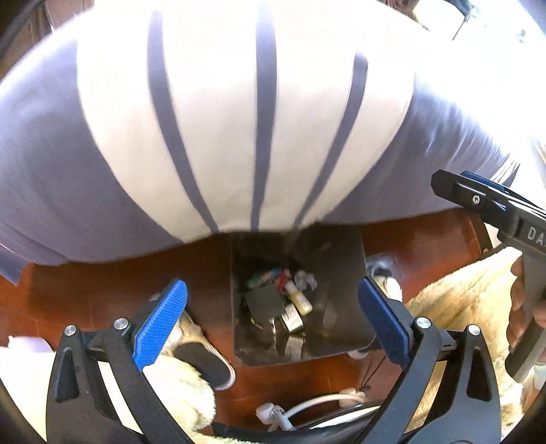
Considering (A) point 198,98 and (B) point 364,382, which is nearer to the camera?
(A) point 198,98

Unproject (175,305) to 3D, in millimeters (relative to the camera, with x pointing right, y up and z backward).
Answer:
(-49, -42, -90)

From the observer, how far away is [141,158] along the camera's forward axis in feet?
0.332

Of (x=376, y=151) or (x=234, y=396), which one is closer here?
(x=376, y=151)

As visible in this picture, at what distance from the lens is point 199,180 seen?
0.138 metres

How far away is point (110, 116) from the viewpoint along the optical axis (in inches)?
2.87

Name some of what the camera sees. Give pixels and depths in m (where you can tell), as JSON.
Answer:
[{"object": "black bin", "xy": [345, 273]}, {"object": "small yellow bottle", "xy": [299, 301], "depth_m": 0.435}, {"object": "striped bedding", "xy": [239, 120], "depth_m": 0.101}, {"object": "dark box", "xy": [264, 302], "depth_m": 0.429}, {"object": "wooden floor", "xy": [102, 283], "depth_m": 0.399}]

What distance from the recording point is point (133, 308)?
1.273 feet

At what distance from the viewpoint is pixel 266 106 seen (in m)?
0.097

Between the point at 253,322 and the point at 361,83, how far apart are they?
0.448m

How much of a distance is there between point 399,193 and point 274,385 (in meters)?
0.454

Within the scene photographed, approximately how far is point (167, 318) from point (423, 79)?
0.210 metres

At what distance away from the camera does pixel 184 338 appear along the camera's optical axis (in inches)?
13.39

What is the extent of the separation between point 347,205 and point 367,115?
14.1 cm

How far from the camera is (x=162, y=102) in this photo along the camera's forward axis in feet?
0.262

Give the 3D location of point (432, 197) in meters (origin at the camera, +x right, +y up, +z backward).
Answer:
(0.232, 0.033, -0.245)

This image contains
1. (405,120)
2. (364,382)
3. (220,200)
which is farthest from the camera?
(364,382)

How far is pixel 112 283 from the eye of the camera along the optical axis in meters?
0.404
